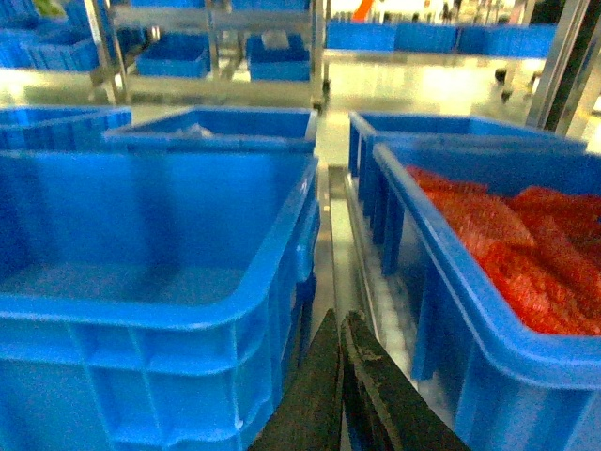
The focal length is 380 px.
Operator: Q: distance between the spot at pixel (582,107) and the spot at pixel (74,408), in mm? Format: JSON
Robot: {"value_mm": 1016}
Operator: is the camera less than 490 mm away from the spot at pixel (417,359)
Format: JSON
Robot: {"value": true}
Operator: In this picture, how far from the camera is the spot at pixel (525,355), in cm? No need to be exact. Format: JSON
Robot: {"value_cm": 16}
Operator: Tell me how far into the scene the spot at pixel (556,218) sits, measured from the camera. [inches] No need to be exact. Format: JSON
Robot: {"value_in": 20}
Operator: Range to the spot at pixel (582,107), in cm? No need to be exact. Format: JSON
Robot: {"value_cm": 82}
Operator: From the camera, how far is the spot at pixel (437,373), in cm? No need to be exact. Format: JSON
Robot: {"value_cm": 33}
